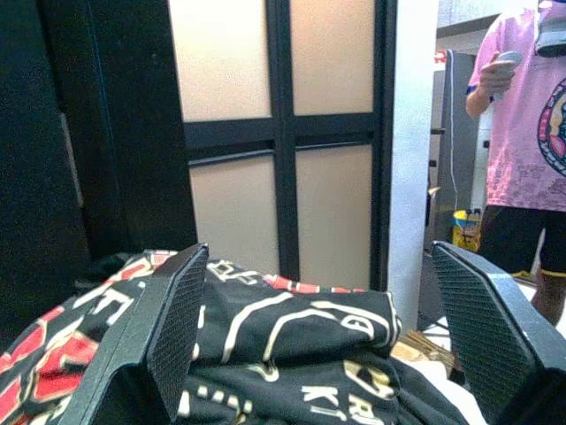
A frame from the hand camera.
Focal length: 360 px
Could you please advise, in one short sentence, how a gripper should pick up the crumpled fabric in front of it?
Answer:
Pinch a raised fold gently and lift slowly so the fabric doesn't snag.
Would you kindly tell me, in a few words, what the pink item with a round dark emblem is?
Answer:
A pink shirt
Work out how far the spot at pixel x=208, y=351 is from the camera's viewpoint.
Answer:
~20.7 centimetres
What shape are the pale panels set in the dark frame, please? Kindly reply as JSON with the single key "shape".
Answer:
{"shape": "rectangular"}
